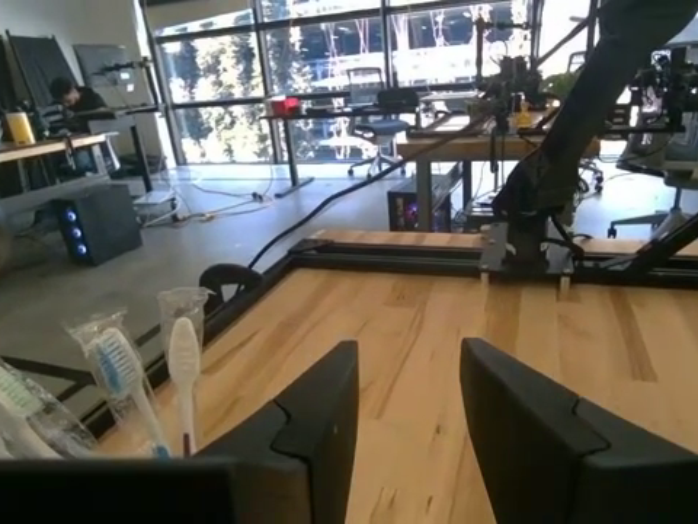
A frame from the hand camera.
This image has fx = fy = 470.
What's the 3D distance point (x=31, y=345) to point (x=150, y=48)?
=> ~3.92 m
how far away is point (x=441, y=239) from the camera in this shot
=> ~0.83 m
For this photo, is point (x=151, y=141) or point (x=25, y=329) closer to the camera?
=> point (x=25, y=329)
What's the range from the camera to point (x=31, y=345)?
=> ~2.50 m
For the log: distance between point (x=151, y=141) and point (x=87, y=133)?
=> ~1.45 m
